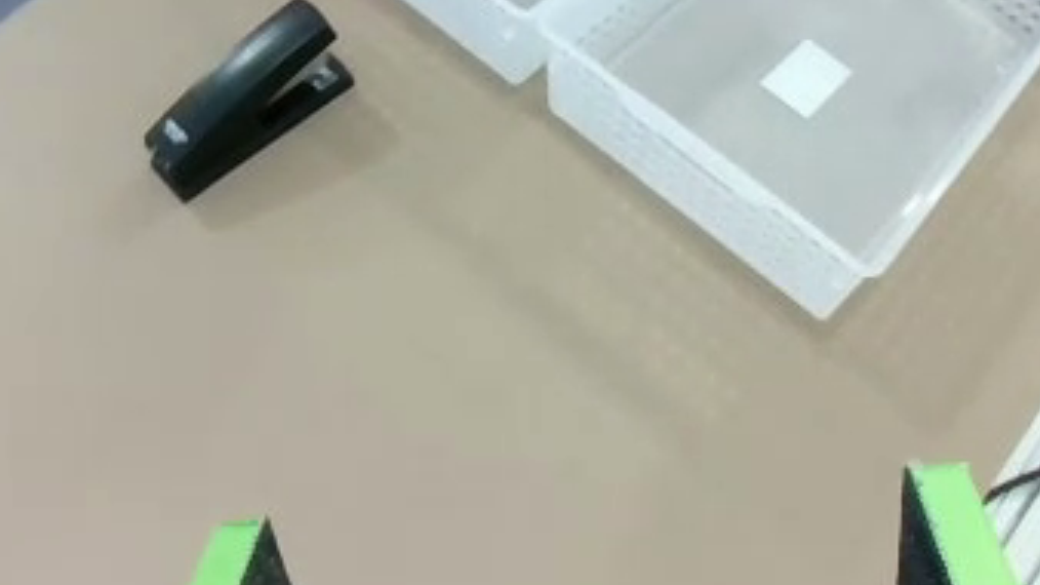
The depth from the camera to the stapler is 562 mm.
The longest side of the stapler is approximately 117 mm.
